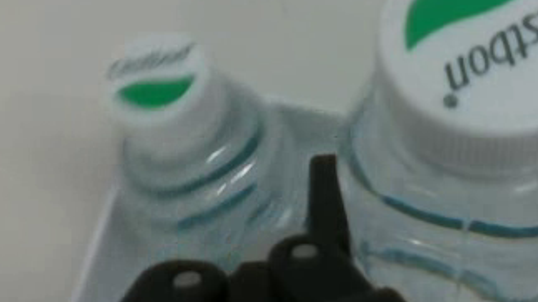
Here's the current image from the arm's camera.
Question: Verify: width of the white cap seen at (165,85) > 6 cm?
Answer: No

